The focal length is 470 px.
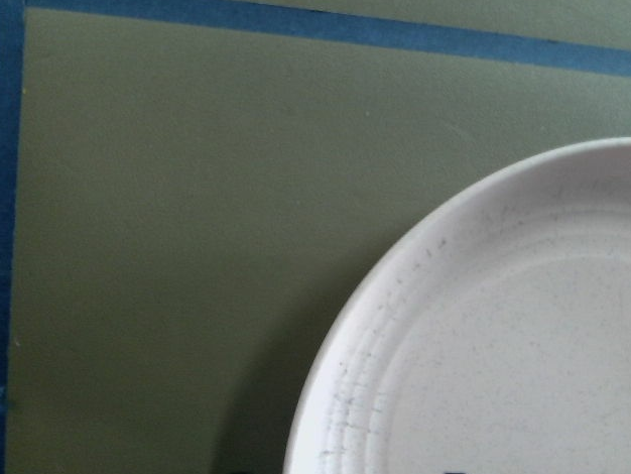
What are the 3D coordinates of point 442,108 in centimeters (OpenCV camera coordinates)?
(4.5, -4.6, 16.9)

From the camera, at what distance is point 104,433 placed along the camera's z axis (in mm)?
161

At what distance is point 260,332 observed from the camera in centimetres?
16.6

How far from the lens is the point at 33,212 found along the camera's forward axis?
6.15 inches

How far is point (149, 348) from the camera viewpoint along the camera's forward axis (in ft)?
0.53

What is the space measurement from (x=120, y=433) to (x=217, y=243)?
0.243ft

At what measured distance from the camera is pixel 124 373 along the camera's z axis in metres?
0.16

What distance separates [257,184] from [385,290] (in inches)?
2.29

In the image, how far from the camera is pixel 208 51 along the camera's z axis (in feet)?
0.53

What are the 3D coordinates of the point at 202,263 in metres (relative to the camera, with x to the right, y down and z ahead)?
(-0.039, 0.009, 0.163)

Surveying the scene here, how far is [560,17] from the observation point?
17.2cm

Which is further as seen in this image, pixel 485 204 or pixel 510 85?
pixel 510 85

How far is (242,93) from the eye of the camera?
16.2 cm

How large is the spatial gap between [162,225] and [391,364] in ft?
0.30

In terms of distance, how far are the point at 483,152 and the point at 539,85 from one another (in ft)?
0.11

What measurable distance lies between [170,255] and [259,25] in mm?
85

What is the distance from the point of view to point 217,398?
0.541 ft

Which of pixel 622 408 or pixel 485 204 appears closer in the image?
pixel 485 204

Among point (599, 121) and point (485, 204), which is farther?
point (599, 121)

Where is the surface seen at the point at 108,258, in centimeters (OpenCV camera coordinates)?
(-7.0, 0.7, 15.9)

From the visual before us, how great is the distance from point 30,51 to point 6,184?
0.04 metres
